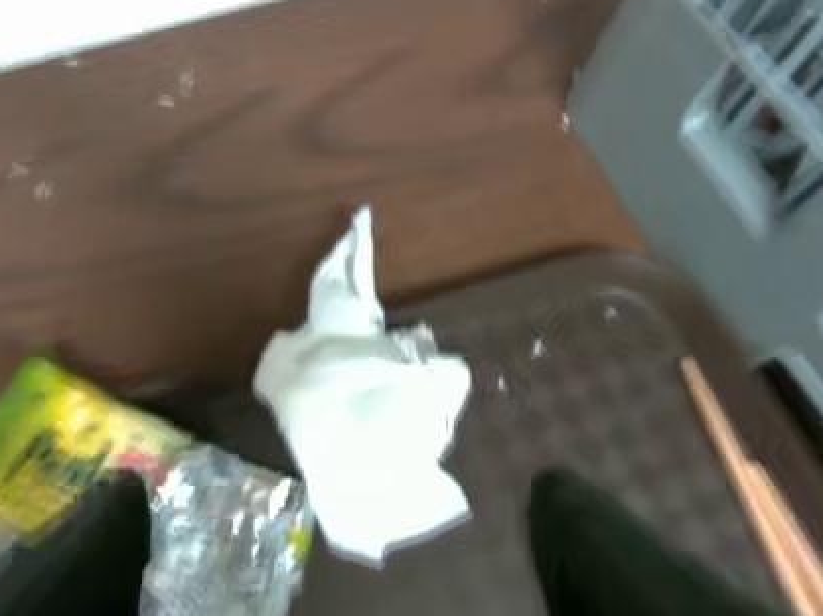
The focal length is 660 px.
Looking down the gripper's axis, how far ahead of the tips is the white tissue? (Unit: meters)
Roughly 0.133 m ahead of the tips.
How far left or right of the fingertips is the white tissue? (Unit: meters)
It's 0.008 m to the right.
